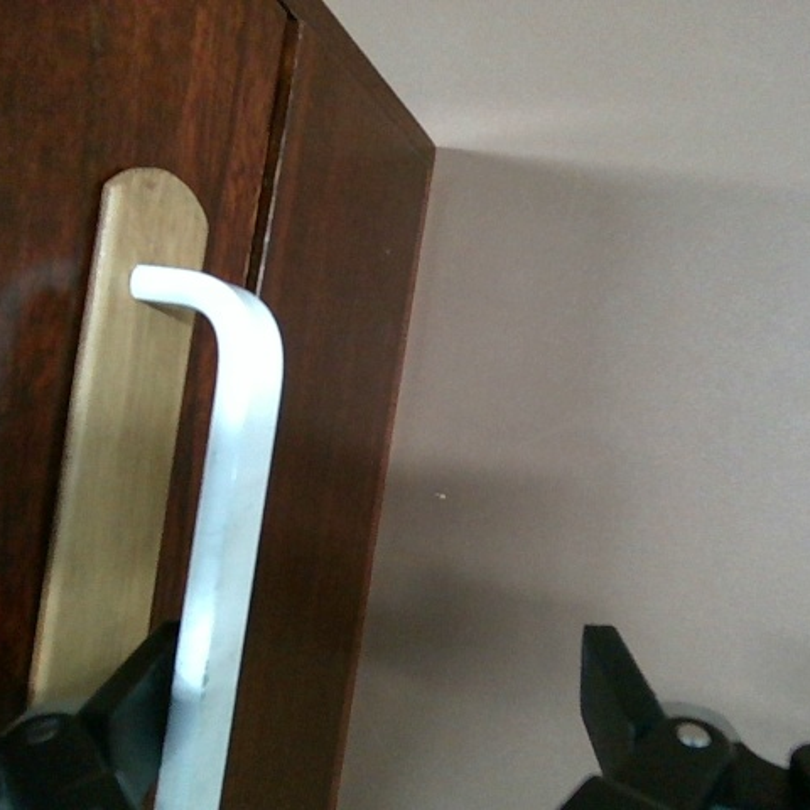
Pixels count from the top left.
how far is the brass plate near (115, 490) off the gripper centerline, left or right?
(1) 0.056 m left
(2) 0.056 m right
(1) 0.056 m left
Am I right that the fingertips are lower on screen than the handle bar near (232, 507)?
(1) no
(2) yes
(2) yes
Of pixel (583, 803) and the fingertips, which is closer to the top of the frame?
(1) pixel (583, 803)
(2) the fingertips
(2) the fingertips
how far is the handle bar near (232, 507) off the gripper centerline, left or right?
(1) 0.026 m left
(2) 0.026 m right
(1) 0.026 m left
